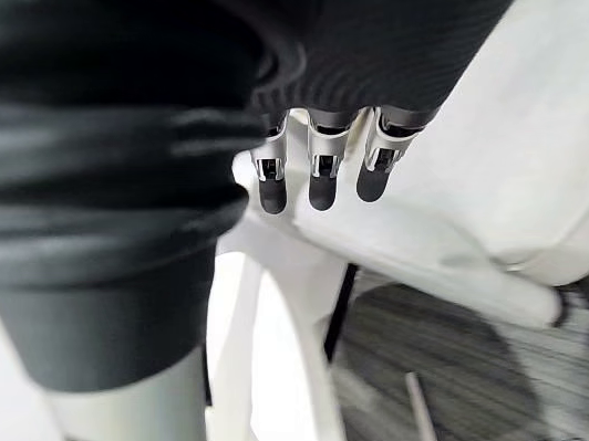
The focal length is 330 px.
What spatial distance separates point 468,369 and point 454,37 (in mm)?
765

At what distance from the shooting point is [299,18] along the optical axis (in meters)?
0.050

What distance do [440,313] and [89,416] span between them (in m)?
0.813

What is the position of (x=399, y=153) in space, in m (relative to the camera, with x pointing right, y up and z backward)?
(0.044, 0.028, -0.140)

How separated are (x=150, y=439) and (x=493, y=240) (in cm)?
35.4

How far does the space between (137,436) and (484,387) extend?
2.453ft

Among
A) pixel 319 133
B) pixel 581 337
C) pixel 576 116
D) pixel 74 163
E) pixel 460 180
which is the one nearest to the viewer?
pixel 74 163

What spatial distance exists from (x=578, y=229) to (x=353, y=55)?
1.203 ft

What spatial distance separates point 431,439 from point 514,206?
558mm

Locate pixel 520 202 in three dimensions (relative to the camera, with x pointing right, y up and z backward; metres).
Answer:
(0.216, 0.017, -0.315)

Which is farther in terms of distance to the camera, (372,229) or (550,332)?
(550,332)

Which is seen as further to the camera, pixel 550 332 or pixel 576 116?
pixel 550 332

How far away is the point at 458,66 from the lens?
0.071 meters

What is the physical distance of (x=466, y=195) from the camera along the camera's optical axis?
1.129ft

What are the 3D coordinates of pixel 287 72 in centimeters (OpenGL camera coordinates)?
(-0.1, 2.7, -6.1)

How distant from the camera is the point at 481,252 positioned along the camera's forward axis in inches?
13.51

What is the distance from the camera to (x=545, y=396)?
1.783 feet

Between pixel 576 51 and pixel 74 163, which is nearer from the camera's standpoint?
pixel 74 163

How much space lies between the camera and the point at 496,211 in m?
0.327

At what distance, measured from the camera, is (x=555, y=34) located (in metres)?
0.312

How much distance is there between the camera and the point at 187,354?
6.5 cm

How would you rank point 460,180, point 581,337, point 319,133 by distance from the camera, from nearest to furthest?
point 319,133, point 460,180, point 581,337

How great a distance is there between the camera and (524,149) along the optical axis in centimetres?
31.1
